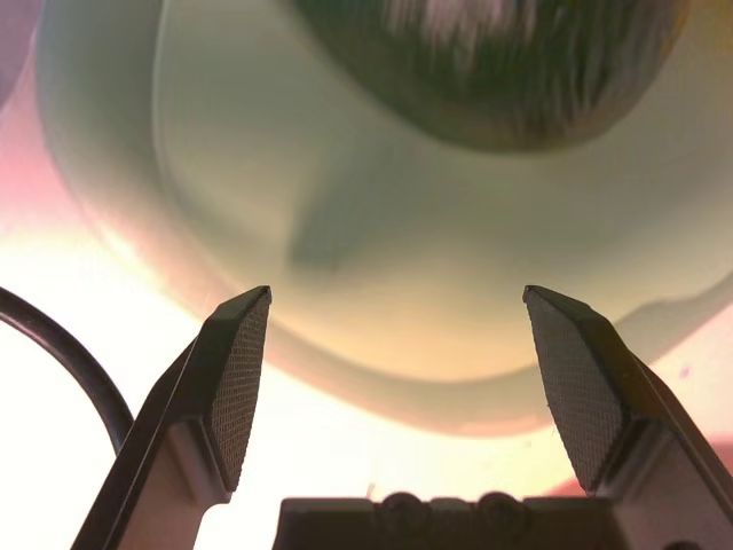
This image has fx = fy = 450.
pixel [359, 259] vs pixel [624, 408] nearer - pixel [624, 408]
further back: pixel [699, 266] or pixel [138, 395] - pixel [138, 395]
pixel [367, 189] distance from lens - 13.8 centimeters
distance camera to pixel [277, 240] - 14.5 centimeters
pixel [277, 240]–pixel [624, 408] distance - 10.5 centimeters
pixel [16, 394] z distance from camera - 17.4 centimeters
